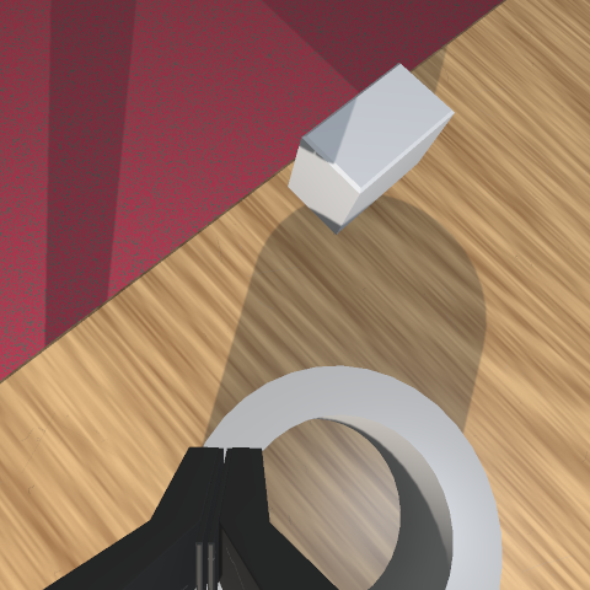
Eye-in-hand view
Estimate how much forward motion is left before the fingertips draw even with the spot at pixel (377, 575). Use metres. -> 0.076 m
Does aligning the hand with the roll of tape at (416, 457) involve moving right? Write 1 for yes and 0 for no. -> 1
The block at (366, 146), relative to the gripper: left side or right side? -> Right
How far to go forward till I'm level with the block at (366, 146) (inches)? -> 4.4 in
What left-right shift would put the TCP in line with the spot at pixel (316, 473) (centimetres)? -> Right: 3.0 cm
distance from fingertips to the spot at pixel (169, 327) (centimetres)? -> 11.9 cm
